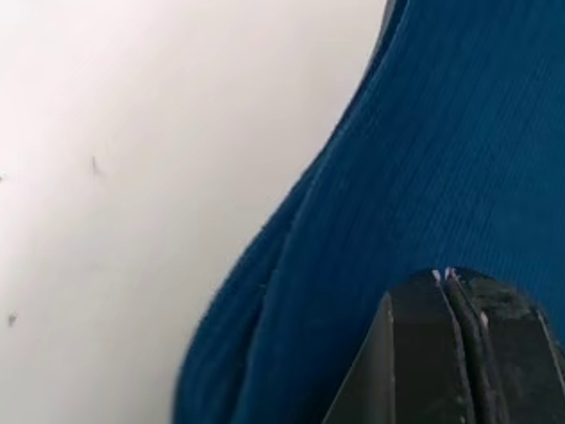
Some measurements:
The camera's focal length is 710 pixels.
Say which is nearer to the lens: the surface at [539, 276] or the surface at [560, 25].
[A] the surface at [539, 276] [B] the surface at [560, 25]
A
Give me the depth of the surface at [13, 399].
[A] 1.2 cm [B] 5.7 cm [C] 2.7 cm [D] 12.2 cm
D
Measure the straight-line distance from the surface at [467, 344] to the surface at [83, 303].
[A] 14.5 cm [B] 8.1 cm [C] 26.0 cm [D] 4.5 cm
B
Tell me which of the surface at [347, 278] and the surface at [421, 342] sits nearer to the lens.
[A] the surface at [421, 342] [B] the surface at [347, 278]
A
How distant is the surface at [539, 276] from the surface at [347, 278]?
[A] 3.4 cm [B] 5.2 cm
A
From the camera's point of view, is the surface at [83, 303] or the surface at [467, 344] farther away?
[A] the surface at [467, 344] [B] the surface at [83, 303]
B
